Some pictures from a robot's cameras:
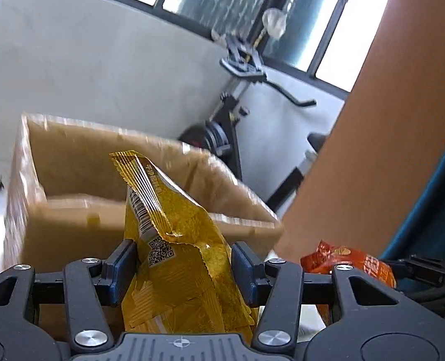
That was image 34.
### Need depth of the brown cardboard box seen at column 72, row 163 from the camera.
Around 31.9cm

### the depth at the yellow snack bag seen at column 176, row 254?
Around 11.6cm

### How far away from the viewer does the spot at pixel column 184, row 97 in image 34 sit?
Around 166.3cm

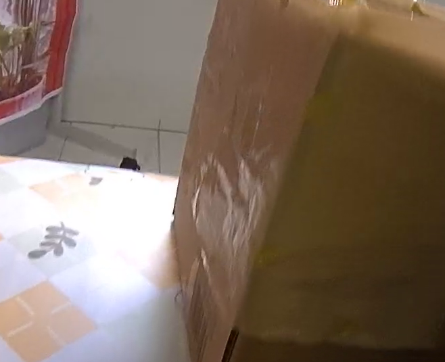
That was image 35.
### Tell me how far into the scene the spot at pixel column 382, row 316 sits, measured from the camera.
Around 18.6cm

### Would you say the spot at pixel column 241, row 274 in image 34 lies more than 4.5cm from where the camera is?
Yes

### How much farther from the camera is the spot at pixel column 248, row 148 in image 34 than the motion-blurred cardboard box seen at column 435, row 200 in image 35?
145.3cm

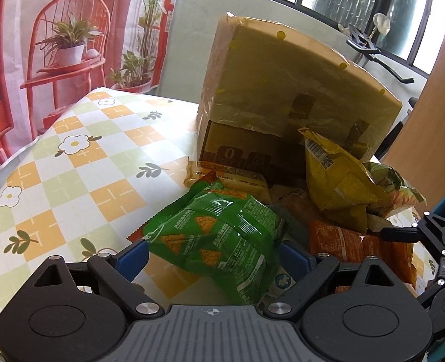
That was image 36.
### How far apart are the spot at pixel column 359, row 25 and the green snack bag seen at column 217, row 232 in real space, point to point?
Around 198.6cm

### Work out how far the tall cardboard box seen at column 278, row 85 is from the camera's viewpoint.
Around 23.0cm

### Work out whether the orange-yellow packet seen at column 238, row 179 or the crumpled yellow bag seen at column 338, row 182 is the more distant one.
The orange-yellow packet

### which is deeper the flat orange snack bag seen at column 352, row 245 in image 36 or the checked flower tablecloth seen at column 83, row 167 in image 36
The checked flower tablecloth

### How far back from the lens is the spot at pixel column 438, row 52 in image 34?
Around 47.5cm

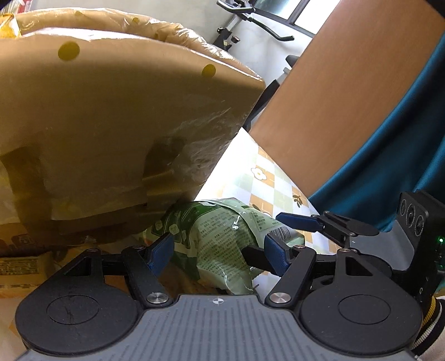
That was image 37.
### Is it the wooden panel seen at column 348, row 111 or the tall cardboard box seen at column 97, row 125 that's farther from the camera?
The wooden panel

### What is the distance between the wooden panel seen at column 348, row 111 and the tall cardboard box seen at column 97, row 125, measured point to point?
Around 51.0cm

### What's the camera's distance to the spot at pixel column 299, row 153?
Around 53.2cm

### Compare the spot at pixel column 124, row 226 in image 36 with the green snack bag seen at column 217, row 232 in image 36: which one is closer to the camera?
The green snack bag seen at column 217, row 232 in image 36

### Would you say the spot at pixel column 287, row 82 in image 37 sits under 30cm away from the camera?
No

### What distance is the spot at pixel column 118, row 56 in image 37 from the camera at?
Around 6.3cm

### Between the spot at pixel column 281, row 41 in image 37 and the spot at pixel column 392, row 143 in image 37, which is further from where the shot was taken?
The spot at pixel column 281, row 41 in image 37

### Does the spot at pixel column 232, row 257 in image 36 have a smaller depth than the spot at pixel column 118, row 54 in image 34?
Yes

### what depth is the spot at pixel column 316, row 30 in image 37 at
Around 85.1cm

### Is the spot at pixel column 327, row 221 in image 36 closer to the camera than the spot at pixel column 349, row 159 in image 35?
No

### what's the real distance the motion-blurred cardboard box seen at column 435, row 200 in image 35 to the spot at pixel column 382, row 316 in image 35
Around 5.6cm

